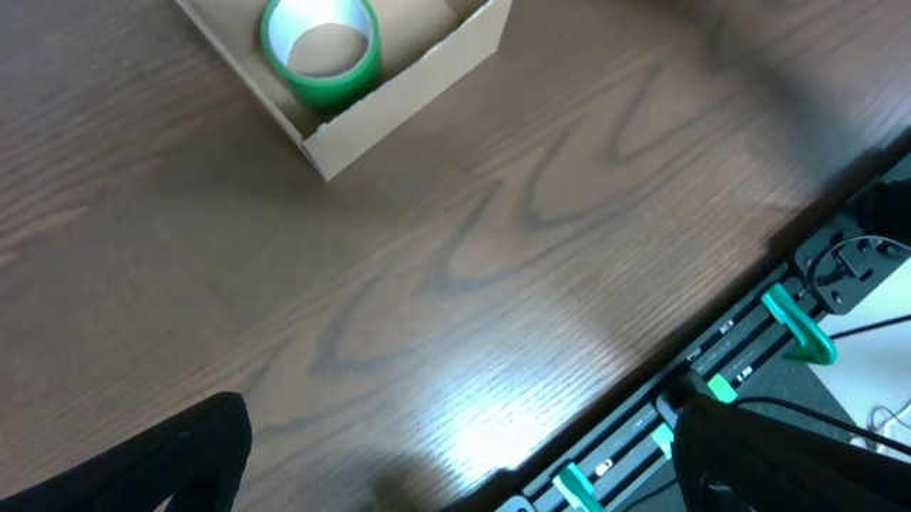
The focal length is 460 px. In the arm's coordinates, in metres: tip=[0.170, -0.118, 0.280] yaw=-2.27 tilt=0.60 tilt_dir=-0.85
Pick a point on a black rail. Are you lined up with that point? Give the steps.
Black rail: at (688, 386)
Where the gripper would land if lowered vertically: (422, 344)
Gap right in the image ≈ 0.210 m
Gap up in the image ≈ -0.031 m
Image right, in the arm's axes = (cos(yaw), sin(yaw)) = (cos(-2.27), sin(-2.27)) = (-0.644, -0.765)
Image up, in the arm's axes = (-sin(yaw), cos(yaw)) = (0.765, -0.644)
Move = gap right · image right + gap up · image up = 0.210 · (-0.644, -0.765) + (-0.031) · (0.765, -0.644) = (-0.159, -0.141) m
New position = tip + move = (0.170, -0.118) + (-0.159, -0.141) = (0.011, -0.259) m
Length of the move = √((-0.159)² + (-0.141)²) = 0.213 m
Lined up (within 0.02 m)? 0.213 ≥ 0.02, so no
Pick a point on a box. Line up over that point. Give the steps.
Box: at (413, 93)
Where the gripper would land if lowered vertically: (422, 344)
Gap right in the image ≈ -0.011 m
Gap up in the image ≈ 0.193 m
Image right, in the arm's axes = (cos(yaw), sin(yaw)) = (cos(-2.27), sin(-2.27)) = (-0.644, -0.765)
Image up, in the arm's axes = (-sin(yaw), cos(yaw)) = (0.765, -0.644)
Move = gap right · image right + gap up · image up = -0.011 · (-0.644, -0.765) + 0.193 · (0.765, -0.644) = (0.155, -0.116) m
New position = tip + move = (0.170, -0.118) + (0.155, -0.116) = (0.325, -0.234) m
Length of the move = √(0.155² + (-0.116)²) = 0.194 m
Lined up to begin with (within 0.02 m)? 0.194 ≥ 0.02, so no
